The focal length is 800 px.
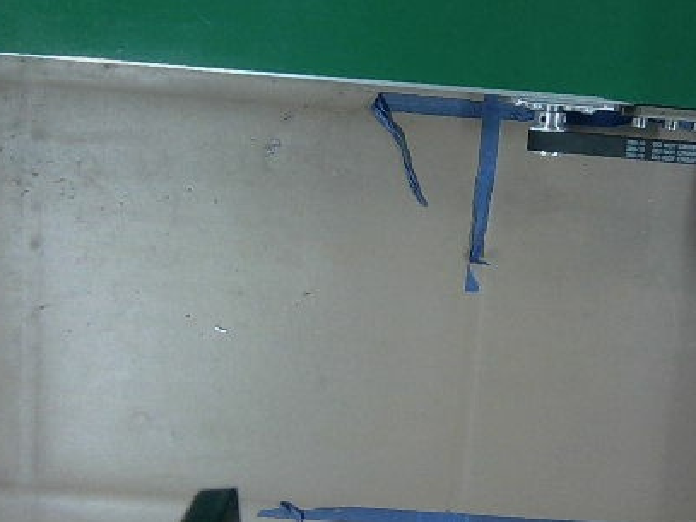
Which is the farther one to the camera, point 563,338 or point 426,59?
point 563,338

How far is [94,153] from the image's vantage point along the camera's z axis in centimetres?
44.4

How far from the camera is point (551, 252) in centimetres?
43.6

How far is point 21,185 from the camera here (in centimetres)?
45.0

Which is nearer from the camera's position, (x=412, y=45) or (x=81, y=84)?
(x=412, y=45)

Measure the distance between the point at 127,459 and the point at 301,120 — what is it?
219 mm

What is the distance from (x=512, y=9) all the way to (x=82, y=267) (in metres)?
0.271

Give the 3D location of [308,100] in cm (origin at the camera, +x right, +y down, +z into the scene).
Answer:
(-2.1, -8.7, 43.0)

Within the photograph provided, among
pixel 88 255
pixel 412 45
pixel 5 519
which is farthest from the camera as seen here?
pixel 5 519

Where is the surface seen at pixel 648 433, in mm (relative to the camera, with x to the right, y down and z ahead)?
(174, 100, 452)

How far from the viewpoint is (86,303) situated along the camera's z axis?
46.0 centimetres

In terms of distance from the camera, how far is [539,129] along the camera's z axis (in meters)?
0.380

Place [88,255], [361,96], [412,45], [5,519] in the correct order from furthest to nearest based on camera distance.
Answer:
[5,519] → [88,255] → [361,96] → [412,45]

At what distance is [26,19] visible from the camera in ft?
1.197

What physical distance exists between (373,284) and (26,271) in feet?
0.631

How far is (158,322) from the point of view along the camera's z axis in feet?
1.508

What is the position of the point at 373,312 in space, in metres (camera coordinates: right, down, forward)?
(0.015, 0.029, 0.450)

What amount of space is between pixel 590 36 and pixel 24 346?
1.140ft

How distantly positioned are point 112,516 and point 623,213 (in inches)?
13.42

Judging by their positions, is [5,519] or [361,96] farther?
[5,519]

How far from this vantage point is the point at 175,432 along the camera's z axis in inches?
18.55

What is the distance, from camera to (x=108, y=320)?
1.513ft
